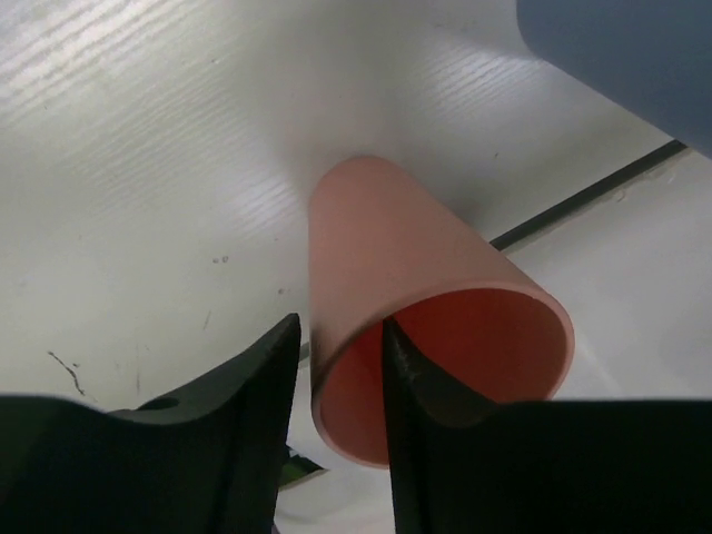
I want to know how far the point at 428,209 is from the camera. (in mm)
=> Its depth is about 162 mm.
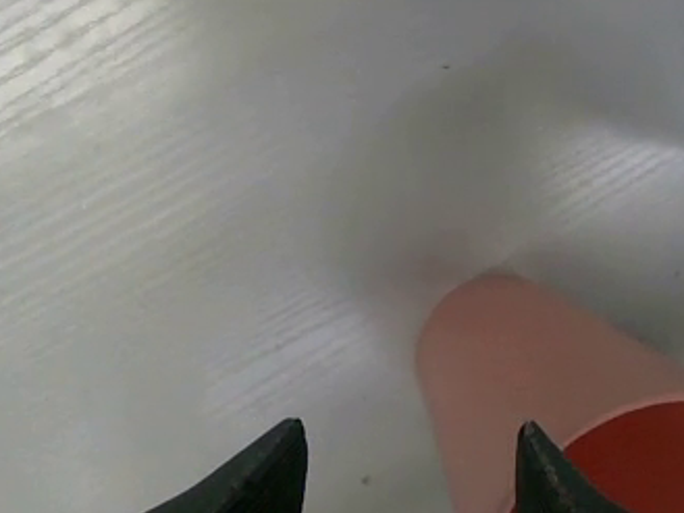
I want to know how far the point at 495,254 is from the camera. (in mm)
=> Its depth is about 292 mm.
